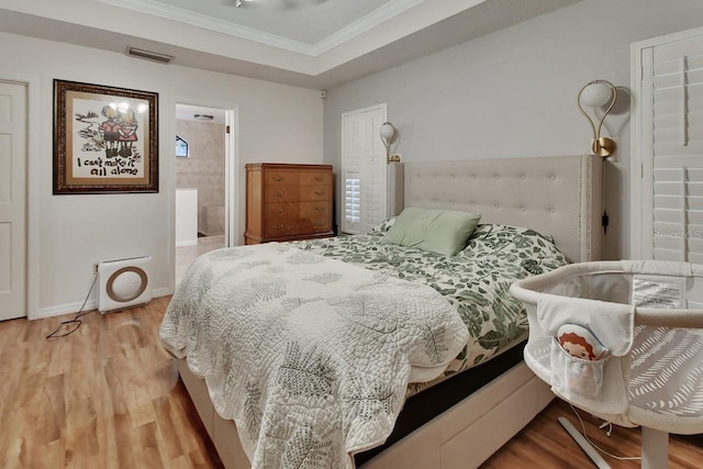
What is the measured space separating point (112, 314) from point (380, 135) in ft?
10.0

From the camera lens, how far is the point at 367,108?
13.6 ft

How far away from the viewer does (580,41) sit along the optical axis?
243 centimetres

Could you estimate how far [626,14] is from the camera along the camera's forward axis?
7.29 ft

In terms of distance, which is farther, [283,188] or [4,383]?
[283,188]

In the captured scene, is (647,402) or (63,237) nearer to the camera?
(647,402)

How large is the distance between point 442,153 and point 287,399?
2775mm

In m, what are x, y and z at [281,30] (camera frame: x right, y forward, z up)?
(-0.67, 3.60, 1.95)

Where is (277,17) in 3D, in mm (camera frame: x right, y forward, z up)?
(-651, 3311, 1911)

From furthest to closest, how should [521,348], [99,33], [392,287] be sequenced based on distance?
[99,33], [521,348], [392,287]

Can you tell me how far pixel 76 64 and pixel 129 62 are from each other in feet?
1.37

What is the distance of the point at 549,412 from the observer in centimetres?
201

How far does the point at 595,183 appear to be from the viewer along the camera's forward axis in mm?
2311

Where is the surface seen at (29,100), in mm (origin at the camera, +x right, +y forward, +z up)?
(-2707, 3164, 1125)

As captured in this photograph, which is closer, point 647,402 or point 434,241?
point 647,402

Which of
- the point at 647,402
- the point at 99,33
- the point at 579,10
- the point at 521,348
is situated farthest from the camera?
the point at 99,33

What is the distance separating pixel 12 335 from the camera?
9.64 feet

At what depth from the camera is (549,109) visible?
262 cm

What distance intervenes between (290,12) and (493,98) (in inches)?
72.9

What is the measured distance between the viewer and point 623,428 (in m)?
1.89

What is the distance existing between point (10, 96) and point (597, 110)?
176 inches

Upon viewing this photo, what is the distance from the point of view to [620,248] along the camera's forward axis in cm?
235

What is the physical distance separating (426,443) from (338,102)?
4.08 m
